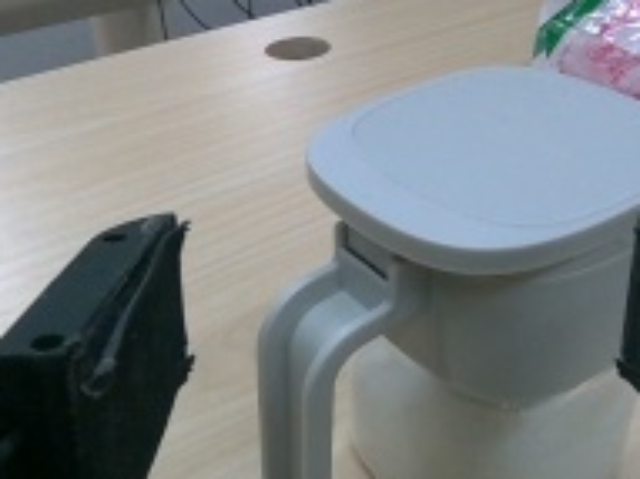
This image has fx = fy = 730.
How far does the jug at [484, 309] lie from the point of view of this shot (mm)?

153 mm.

